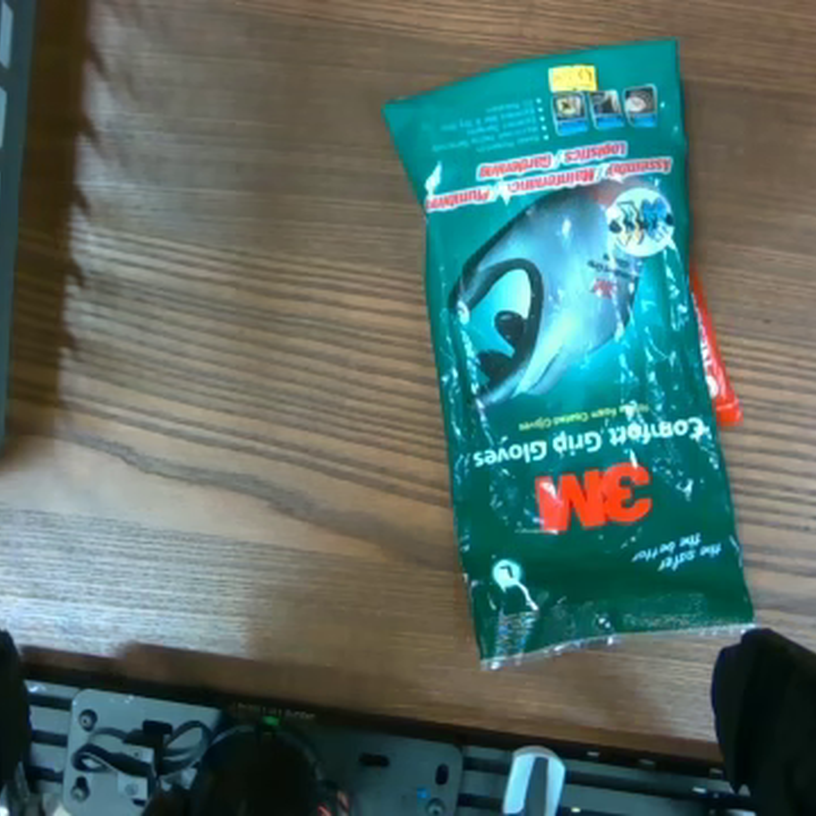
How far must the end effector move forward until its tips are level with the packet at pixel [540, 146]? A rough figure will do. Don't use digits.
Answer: twenty-nine centimetres
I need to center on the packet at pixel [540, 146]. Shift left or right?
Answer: right
